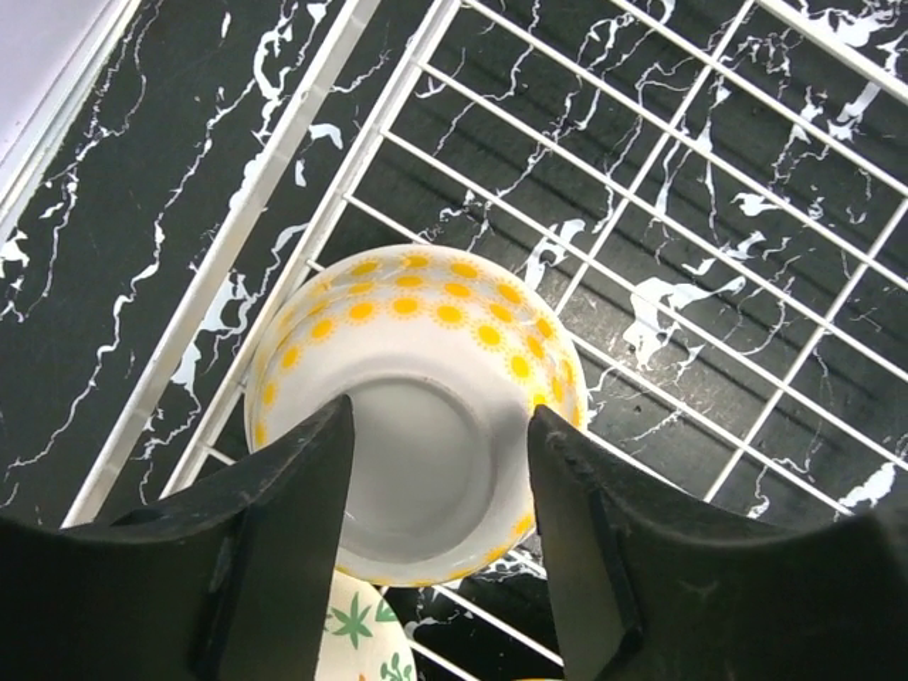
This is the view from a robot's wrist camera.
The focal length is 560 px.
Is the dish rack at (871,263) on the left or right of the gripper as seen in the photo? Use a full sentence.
Relative to the end effector, the dish rack at (871,263) falls on the right.

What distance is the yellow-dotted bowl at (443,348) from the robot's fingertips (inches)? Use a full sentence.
The straight-line distance between the gripper tips and the yellow-dotted bowl at (443,348) is 0.7 in.

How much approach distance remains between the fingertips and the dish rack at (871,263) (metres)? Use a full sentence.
Along the gripper's pointing direction, the dish rack at (871,263) lies ahead of the fingertips by 0.098 m.

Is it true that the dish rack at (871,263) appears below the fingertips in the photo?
No.

